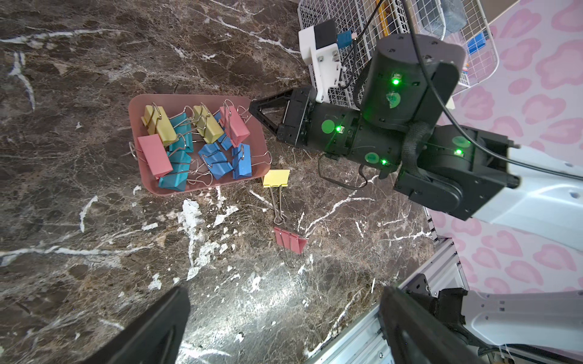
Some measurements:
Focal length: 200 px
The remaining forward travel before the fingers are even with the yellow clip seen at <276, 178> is 27.4 centimeters.
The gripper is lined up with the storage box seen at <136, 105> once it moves 20.3 centimeters to the left and 4.9 centimeters up.
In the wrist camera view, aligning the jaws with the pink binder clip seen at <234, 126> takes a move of 7.9 centimeters to the left and 1.6 centimeters up.
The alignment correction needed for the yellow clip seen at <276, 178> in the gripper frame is 1.5 centimeters to the left and 7.7 centimeters down.
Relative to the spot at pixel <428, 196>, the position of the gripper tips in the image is lower.
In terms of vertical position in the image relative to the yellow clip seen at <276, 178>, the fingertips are further down.
